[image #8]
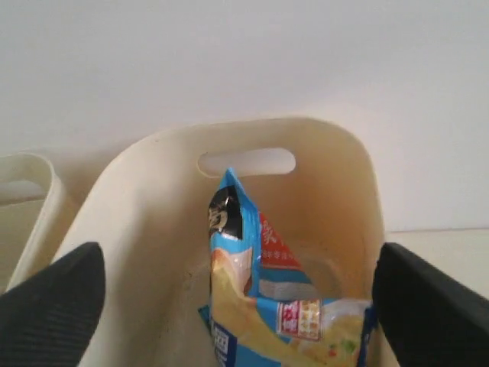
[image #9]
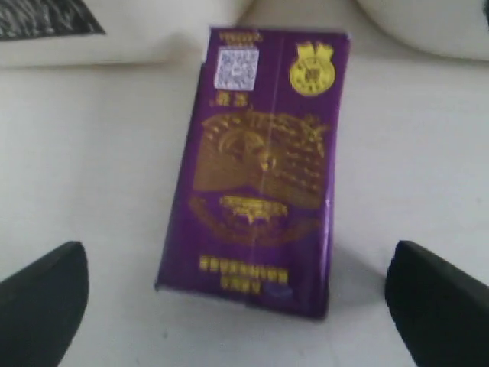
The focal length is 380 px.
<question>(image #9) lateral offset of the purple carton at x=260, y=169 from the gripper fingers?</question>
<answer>Right by 0.6cm</answer>
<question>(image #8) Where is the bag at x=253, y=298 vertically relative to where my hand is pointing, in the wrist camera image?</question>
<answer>Down by 5.0cm</answer>
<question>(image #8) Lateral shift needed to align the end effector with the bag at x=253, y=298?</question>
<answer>Right by 0.6cm</answer>
